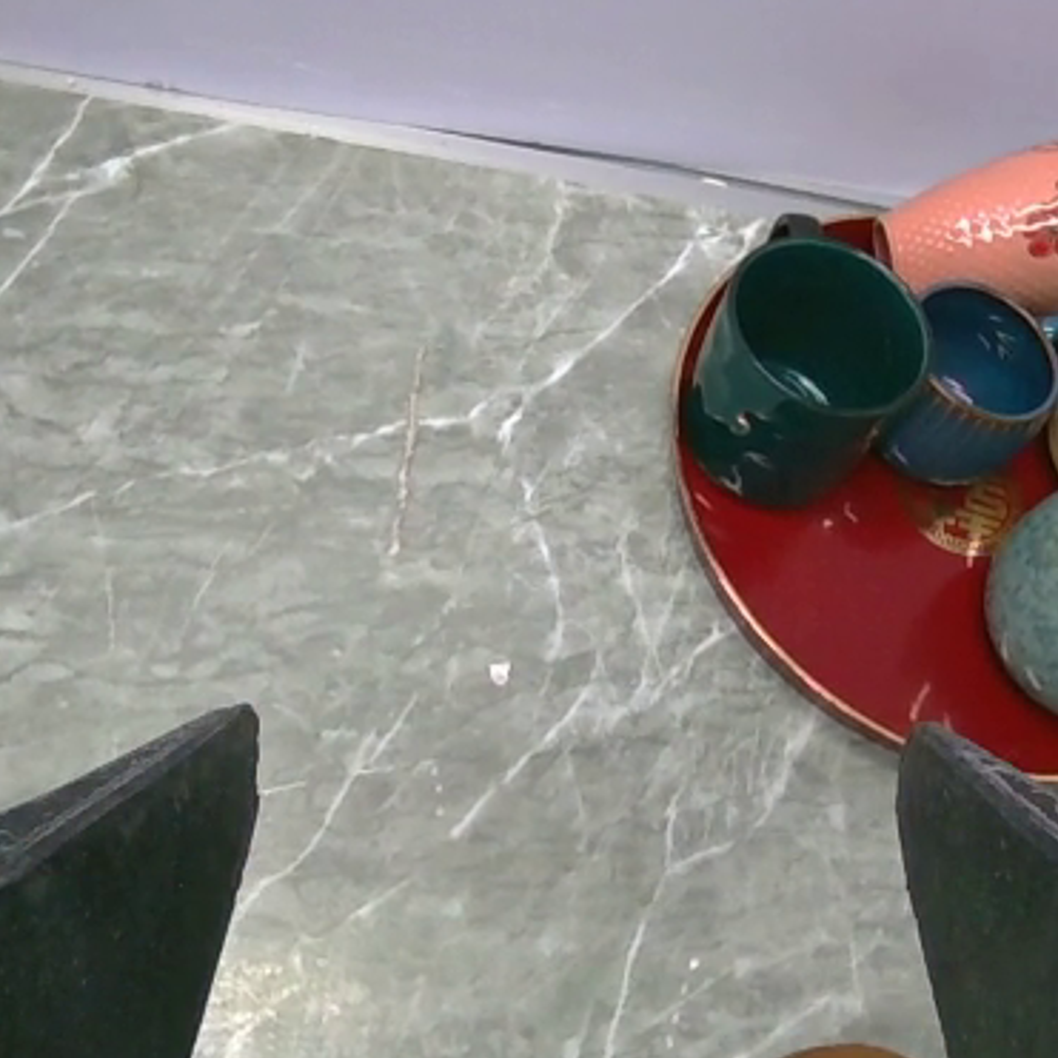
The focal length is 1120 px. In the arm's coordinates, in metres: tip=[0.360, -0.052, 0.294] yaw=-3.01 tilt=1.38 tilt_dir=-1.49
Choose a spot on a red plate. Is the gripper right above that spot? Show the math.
Red plate: at (854, 617)
Spot straight below the gripper: (405, 1019)
Gap right in the picture: about 0.175 m
Gap up in the picture: about 0.174 m
Picture right, in the arm's axes = (cos(yaw), sin(yaw)) = (cos(-3.01), sin(-3.01)) = (-0.991, -0.131)
Picture up, in the arm's axes = (-sin(yaw), cos(yaw)) = (0.131, -0.991)
Move = gap right * picture right + gap up * picture up = 0.175 * (-0.991, -0.131) + 0.174 * (0.131, -0.991) = (-0.151, -0.195) m
Goal = tip + move = (0.360, -0.052) + (-0.151, -0.195) = (0.209, -0.247) m
Length of the move = sqrt((-0.151)^2 + (-0.195)^2) = 0.247 m
Lined up (within 0.02 m)? 0.247 >= 0.02, so no
